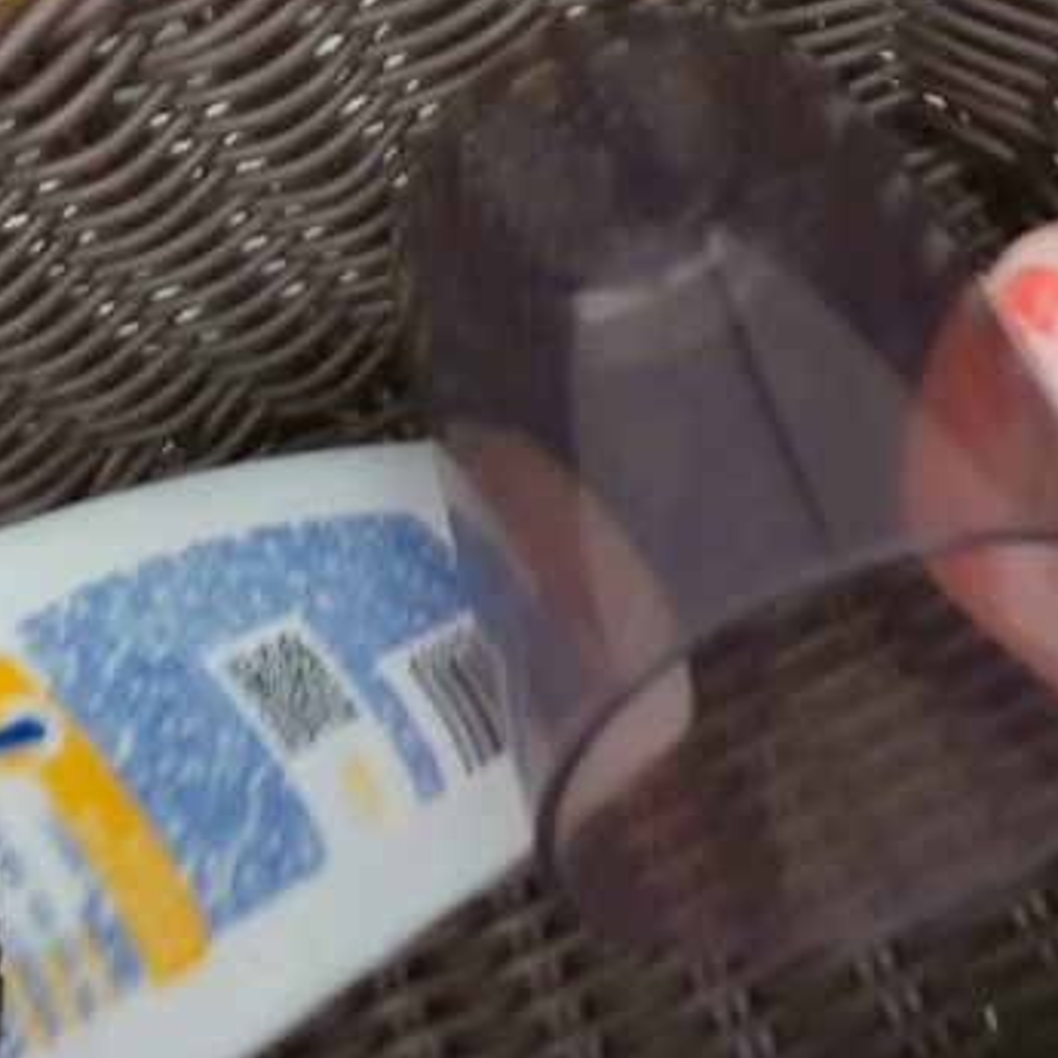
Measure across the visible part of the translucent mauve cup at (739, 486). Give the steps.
Physical size ≈ 6.5 cm
Opposite edges: (497, 652), (991, 315)
Size in the image = √((991 − 497)² + (652 − 315)²) = 598 px
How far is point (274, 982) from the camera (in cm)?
17.7
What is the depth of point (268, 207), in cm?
23.6
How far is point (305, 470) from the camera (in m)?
0.23
